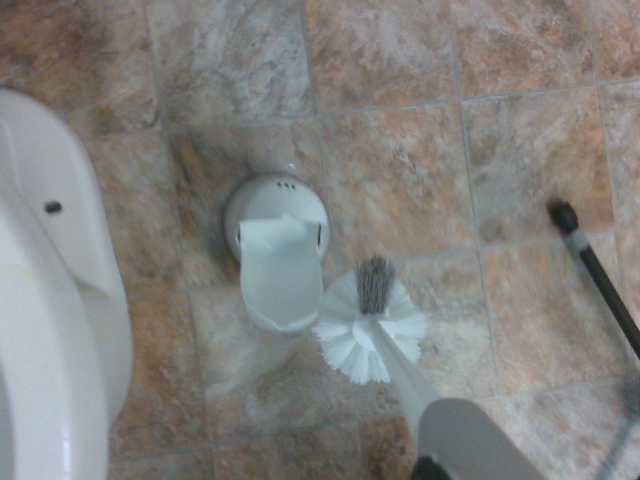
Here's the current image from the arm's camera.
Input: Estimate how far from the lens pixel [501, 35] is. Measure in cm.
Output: 82.7 centimeters
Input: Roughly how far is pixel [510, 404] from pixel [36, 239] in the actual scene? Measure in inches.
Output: 25.7 inches
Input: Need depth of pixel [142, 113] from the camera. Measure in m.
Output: 0.775 meters
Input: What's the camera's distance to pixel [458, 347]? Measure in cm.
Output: 82.5 centimeters
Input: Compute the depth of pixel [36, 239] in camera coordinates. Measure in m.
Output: 0.428 meters
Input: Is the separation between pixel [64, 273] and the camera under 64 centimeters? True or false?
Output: true
